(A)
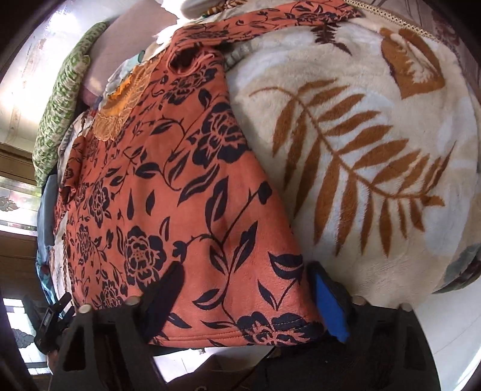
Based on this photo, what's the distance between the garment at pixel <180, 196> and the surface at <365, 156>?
123 mm
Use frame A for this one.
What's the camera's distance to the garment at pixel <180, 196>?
126 mm
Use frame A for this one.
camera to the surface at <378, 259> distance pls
79 mm
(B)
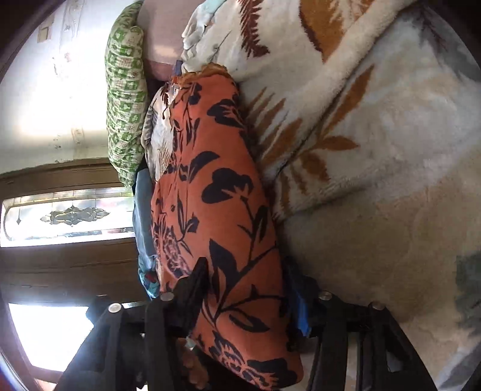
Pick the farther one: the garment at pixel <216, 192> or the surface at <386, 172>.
The garment at pixel <216, 192>
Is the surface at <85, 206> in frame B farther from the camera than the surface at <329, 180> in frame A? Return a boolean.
True
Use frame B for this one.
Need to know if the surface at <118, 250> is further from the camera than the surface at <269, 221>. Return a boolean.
True
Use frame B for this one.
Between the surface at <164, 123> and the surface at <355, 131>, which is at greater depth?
The surface at <164, 123>
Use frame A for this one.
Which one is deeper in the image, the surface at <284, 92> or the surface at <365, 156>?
The surface at <284, 92>
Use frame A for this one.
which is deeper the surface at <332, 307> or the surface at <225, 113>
The surface at <225, 113>
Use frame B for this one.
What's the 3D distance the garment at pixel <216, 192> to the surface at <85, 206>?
1310 mm
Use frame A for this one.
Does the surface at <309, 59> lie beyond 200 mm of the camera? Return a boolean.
False
